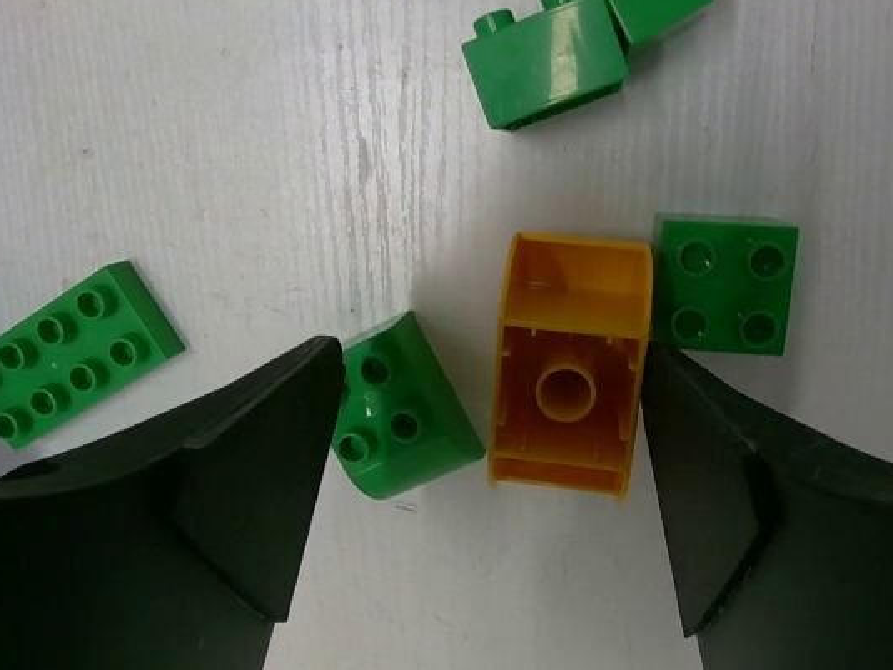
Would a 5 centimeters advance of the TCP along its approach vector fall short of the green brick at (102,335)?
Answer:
No
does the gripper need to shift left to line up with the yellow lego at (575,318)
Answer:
No
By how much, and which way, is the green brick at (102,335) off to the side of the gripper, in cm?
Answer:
Close to 11.3 centimeters to the left.
